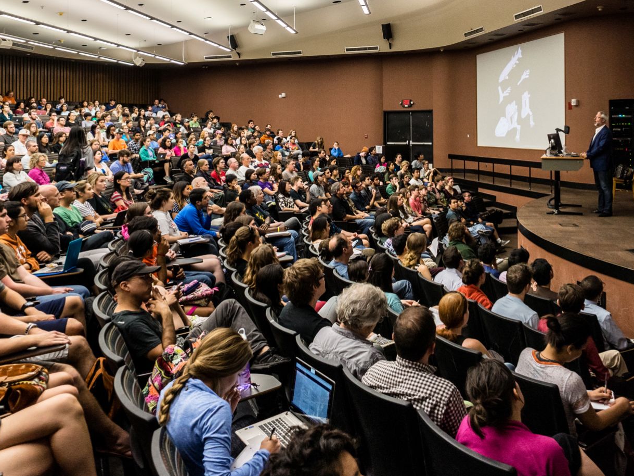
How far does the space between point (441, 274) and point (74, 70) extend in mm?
18967

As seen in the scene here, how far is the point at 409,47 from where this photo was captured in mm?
15474

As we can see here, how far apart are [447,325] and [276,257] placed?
1.38 meters

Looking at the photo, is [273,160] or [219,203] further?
[273,160]

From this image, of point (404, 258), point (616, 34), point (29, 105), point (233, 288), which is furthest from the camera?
point (29, 105)

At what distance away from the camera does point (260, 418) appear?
94.4 inches

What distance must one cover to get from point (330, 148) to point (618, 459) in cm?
1622

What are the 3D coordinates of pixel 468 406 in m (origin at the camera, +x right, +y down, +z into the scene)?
(0.60, 0.67, 2.22)

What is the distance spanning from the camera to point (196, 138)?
660 inches

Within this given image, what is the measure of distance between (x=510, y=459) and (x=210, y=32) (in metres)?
18.0

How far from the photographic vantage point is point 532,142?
13.0 m

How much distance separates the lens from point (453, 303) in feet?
9.47

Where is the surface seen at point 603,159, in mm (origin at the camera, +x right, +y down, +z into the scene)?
(3663, -1001, 7029)

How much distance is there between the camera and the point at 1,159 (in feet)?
28.2

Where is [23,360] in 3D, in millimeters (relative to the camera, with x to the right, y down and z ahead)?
(-1300, 544, 2573)

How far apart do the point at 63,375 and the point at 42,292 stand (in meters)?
1.33

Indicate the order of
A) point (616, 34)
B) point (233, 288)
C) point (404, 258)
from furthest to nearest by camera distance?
point (616, 34) → point (404, 258) → point (233, 288)

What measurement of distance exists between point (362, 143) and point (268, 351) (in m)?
15.3

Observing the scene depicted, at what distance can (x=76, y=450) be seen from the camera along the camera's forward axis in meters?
1.99

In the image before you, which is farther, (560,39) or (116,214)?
(560,39)

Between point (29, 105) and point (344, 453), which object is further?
point (29, 105)

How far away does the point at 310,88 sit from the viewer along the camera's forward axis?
1822cm

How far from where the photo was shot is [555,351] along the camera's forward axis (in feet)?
7.86
